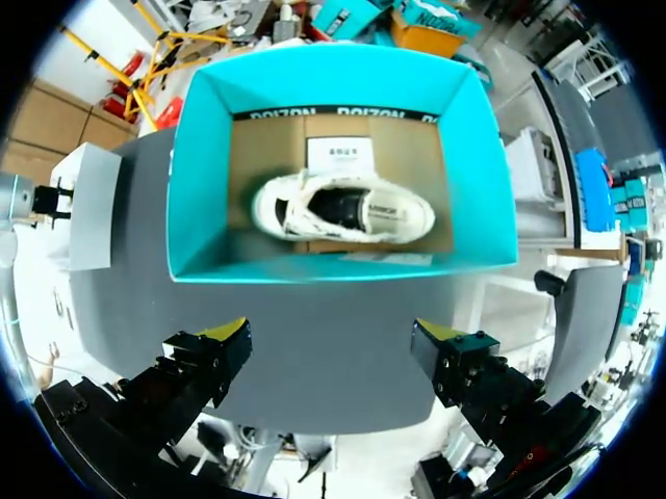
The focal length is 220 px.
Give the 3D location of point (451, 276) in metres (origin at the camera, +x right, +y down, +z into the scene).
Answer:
(0.211, 0.052, 0.351)

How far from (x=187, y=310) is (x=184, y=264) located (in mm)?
197

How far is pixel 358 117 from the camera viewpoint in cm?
33.8

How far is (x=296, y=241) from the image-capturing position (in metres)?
0.34

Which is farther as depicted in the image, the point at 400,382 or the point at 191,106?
the point at 400,382

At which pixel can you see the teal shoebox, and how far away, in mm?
[199, 187], 249 mm

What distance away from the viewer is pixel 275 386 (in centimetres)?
35.1

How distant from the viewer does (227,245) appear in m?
0.33

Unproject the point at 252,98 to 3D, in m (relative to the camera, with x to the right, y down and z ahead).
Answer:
(-0.129, -0.239, 0.279)

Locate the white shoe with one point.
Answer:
[343,208]

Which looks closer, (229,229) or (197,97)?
(197,97)

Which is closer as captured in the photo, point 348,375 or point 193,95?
point 193,95

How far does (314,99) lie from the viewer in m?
0.29

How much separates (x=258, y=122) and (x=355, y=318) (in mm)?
384

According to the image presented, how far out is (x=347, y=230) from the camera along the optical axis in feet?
0.80

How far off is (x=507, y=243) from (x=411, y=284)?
0.572ft

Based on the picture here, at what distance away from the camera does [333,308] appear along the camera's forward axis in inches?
13.74

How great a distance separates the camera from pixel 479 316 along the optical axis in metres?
0.36

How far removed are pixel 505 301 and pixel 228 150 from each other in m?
0.62
